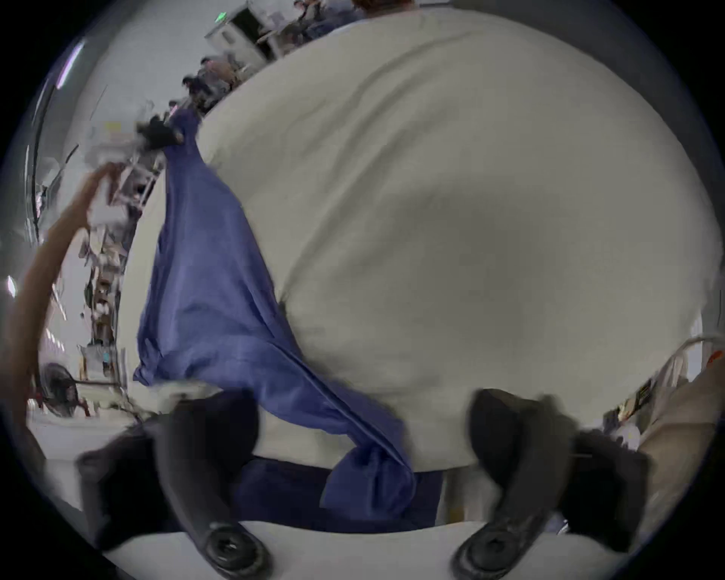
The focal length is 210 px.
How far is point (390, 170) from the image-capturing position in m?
0.16

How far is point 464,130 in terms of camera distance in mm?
138

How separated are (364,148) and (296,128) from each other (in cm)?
12.5

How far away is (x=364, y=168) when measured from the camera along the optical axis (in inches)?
6.35

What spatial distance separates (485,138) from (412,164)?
0.07 meters

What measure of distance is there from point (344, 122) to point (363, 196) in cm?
11.2

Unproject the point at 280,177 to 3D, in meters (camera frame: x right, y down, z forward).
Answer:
(-0.089, -0.123, 0.203)

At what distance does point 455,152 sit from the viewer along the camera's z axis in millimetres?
141

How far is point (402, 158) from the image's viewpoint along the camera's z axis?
15.4 centimetres

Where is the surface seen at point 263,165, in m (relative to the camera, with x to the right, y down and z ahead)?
(-0.123, -0.155, 0.220)

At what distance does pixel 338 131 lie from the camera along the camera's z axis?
0.18 metres

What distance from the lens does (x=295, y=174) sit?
0.19 m

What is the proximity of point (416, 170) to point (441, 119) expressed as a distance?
0.222 feet

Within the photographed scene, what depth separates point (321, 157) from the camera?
18.5 cm

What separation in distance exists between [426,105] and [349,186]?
0.12 meters

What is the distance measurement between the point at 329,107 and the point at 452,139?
16.8 cm

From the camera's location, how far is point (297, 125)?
21.7cm

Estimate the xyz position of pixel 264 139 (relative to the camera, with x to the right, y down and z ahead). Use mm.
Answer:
(-137, -210, 231)
